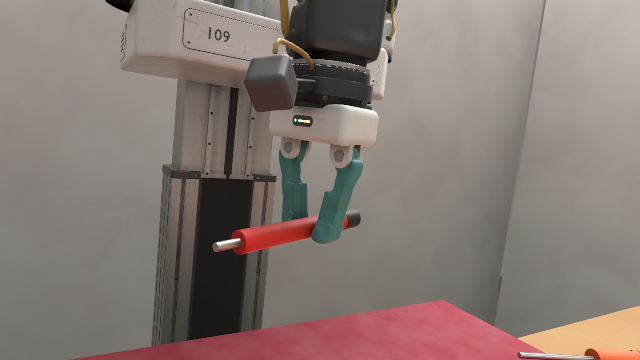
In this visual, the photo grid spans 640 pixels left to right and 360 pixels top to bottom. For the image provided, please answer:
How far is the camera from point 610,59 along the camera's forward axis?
1.596m

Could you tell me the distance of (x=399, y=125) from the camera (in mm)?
1792

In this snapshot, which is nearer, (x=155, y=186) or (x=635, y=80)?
(x=155, y=186)

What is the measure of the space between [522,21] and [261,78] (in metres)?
2.320

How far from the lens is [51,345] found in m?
1.225

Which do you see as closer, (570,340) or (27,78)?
(570,340)

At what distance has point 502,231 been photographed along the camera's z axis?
7.490 ft

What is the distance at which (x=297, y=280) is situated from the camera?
1638 millimetres

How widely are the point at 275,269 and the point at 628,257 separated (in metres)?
1.337

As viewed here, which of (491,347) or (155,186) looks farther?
(155,186)

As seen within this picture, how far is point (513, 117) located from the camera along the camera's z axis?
86.13 inches

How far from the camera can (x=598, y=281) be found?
5.250 ft

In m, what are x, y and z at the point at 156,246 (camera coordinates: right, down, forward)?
(-0.543, 0.221, 1.339)

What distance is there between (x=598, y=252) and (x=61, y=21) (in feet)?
6.646

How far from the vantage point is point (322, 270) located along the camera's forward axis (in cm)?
169.3

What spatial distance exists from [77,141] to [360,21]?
1.170 m

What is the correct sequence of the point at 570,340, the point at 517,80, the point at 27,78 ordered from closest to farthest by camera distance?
the point at 570,340, the point at 27,78, the point at 517,80

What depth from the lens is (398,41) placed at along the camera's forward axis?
1723 millimetres

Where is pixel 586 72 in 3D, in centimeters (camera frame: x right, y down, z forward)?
(110.3, -44.5, 167.0)

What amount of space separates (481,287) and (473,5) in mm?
1481

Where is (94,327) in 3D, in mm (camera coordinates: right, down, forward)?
(-715, 468, 1279)

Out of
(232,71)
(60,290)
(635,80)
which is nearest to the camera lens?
(232,71)

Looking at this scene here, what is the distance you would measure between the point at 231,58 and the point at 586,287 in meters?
1.730
